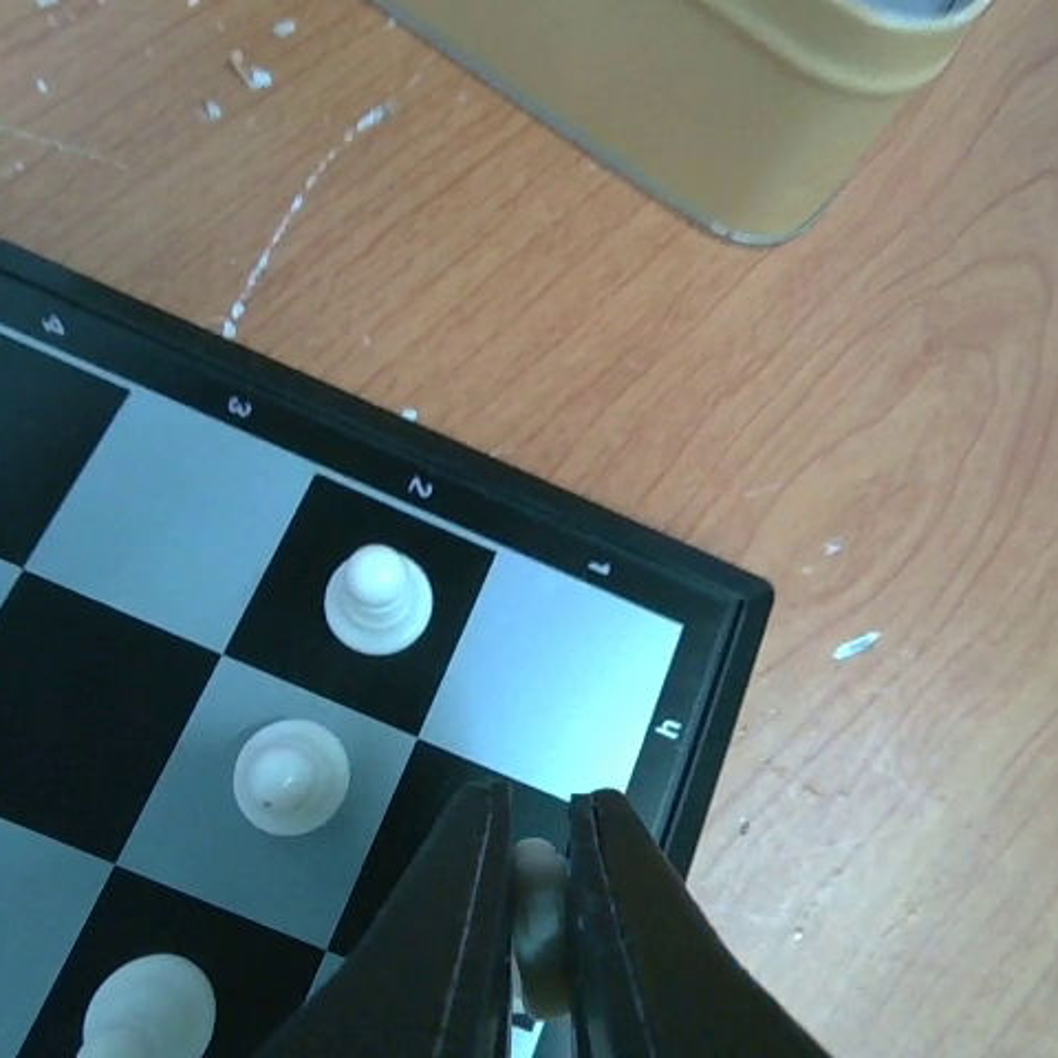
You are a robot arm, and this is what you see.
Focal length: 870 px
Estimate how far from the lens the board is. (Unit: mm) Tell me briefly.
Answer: Roughly 129mm.
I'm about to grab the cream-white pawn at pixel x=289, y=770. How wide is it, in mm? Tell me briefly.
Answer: Just about 16mm.
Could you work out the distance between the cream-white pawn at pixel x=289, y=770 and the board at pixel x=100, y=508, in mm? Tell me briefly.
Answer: About 50mm apart.
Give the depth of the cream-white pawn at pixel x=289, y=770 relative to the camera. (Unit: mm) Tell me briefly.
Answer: Close to 117mm.
